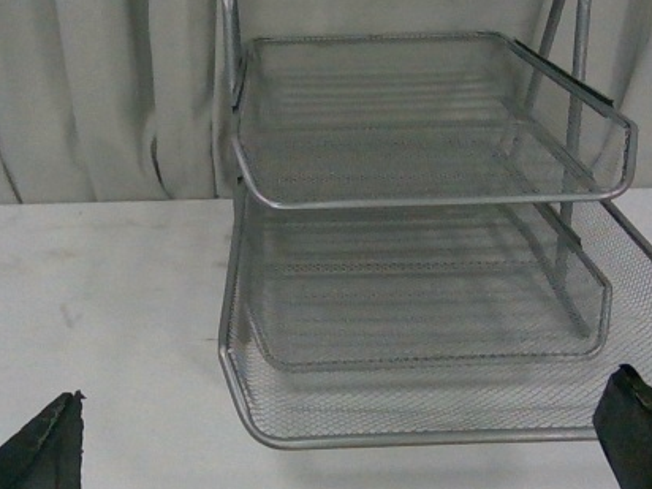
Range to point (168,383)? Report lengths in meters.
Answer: 0.479
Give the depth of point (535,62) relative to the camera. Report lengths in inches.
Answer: 22.5
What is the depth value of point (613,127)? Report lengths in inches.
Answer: 17.8
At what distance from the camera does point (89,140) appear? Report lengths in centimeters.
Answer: 67.2
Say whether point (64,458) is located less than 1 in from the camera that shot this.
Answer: nope
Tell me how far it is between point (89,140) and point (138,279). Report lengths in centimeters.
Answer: 18.3
